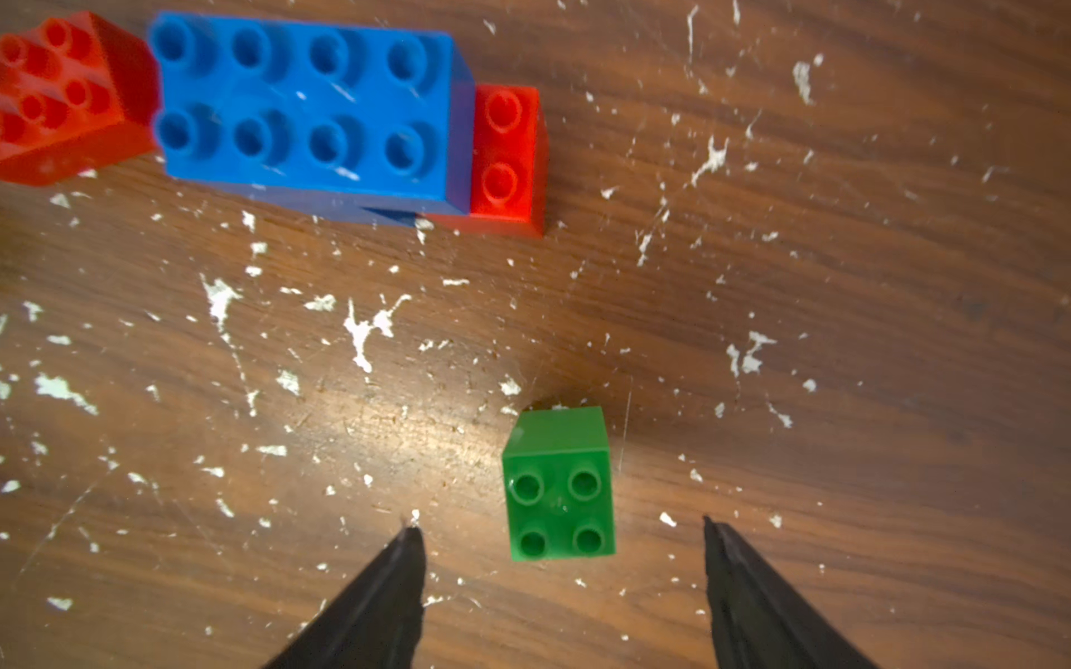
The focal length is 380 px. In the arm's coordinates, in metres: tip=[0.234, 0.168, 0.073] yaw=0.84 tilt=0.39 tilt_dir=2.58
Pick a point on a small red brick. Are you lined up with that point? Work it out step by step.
Small red brick: pixel (507, 151)
Where the gripper would land: (558, 525)
Error right in the image ≈ -0.015 m
Error up in the image ≈ 0.096 m
Image right, in the arm's axes = (cos(yaw), sin(yaw)) = (cos(0.84), sin(0.84)) = (0.667, 0.745)
Image up, in the arm's axes = (-sin(yaw), cos(yaw)) = (-0.745, 0.667)
Move = error right × image right + error up × image up = -0.015 × (0.667, 0.745) + 0.096 × (-0.745, 0.667) = (-0.082, 0.053) m
New position = tip + move = (0.234, 0.168) + (-0.082, 0.053) = (0.152, 0.221) m
Distance to move = √((-0.082)² + 0.053²) = 0.098 m
Lined up (within 0.02 m)? 0.098 ≥ 0.02, so no
